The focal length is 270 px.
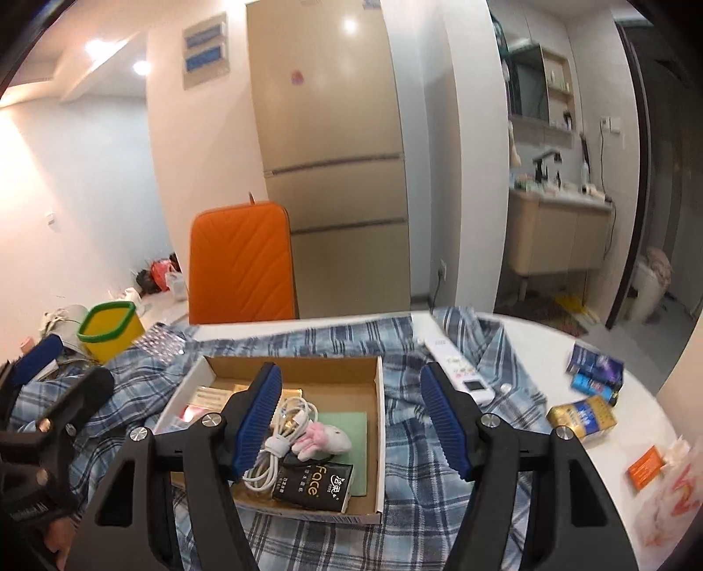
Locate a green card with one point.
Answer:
(357, 443)

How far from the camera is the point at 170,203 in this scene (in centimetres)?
138.4

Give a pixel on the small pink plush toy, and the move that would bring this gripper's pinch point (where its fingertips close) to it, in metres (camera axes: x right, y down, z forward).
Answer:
[324,439], offset (-0.025, 0.087, 0.079)

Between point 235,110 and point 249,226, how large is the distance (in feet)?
3.673

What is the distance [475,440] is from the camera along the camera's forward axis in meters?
0.066

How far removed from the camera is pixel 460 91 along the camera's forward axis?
2.552 feet

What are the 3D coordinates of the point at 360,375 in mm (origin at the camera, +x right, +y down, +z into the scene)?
(10, 96, 317)

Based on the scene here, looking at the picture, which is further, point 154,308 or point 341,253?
point 154,308

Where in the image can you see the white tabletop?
(615, 443)

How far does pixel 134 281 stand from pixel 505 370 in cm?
341.3

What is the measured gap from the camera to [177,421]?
9.65 inches

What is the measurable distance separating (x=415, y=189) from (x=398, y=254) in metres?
0.604

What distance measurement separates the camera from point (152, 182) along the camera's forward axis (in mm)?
2406

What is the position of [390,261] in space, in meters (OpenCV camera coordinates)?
(0.158, -0.140, 1.071)

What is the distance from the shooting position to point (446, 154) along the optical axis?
107.2 cm

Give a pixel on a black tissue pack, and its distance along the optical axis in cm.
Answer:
[313,485], 18.3 cm

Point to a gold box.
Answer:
[581,417]

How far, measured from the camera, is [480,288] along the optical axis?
4.006 feet

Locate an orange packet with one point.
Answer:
[646,468]

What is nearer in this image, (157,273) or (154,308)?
(154,308)

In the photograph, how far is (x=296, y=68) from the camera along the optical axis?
68.8 cm

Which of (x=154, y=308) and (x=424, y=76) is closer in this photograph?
(x=424, y=76)

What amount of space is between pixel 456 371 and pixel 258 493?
0.807 ft
